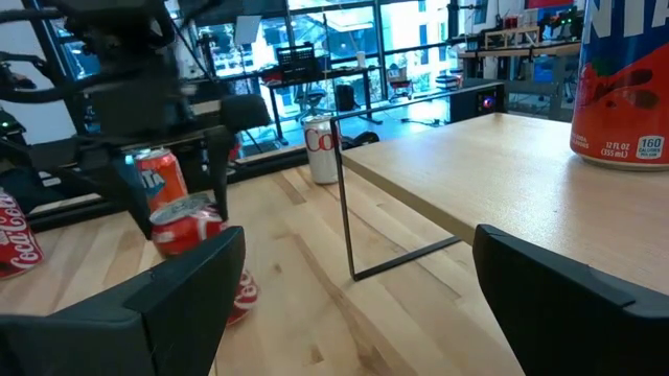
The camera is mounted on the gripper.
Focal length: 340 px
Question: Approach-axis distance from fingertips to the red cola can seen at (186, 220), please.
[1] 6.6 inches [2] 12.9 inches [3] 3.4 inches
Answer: [1]

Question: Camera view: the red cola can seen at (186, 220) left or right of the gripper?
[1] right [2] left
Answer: [2]

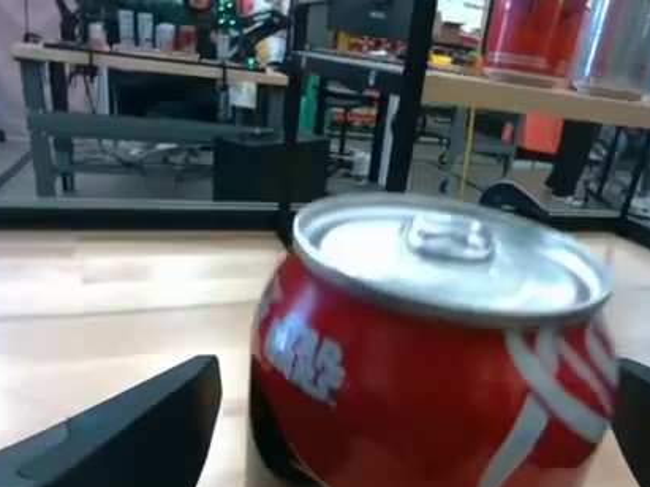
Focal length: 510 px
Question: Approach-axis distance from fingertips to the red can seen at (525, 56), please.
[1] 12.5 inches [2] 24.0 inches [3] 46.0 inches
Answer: [1]

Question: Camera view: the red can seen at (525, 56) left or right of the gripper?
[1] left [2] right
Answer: [2]

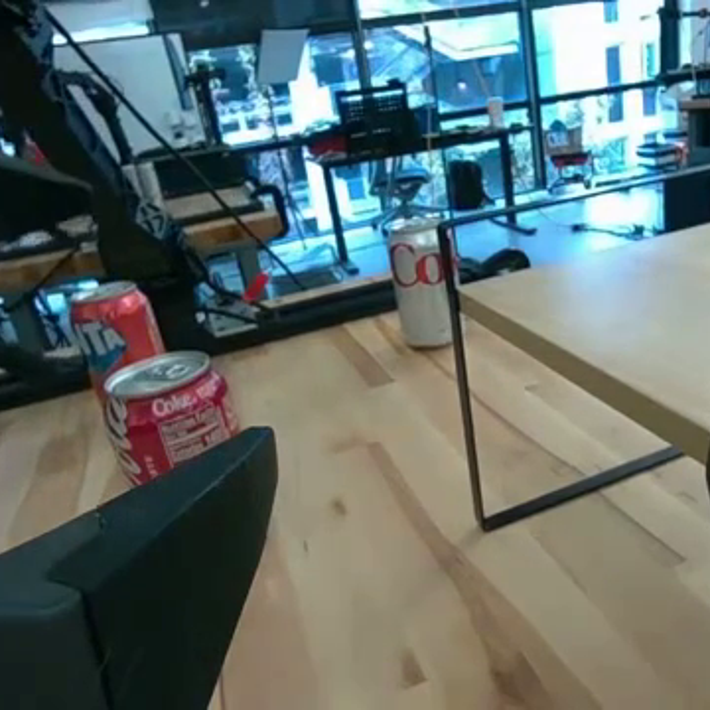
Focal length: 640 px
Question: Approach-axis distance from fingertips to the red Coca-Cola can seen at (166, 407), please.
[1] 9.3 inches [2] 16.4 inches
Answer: [1]

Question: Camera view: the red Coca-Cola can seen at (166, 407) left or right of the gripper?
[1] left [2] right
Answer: [1]

